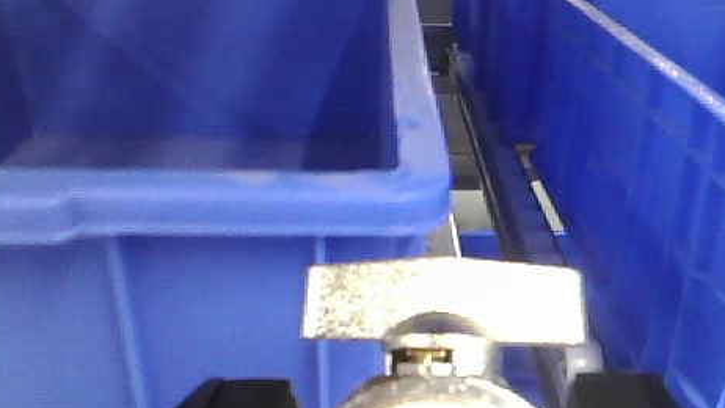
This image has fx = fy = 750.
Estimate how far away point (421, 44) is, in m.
0.376
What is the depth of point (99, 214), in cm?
22.8
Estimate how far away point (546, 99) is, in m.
0.634
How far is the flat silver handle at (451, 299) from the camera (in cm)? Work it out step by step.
Real size ≈ 3.8 cm
Edge pixels: (305, 296), (585, 303)
Apparent size = √((585 - 305)² + (303 - 296)²) = 280 px
Depth = focal length · real size / apparent size = 750 · 3.8 / 280 = 10.2 cm
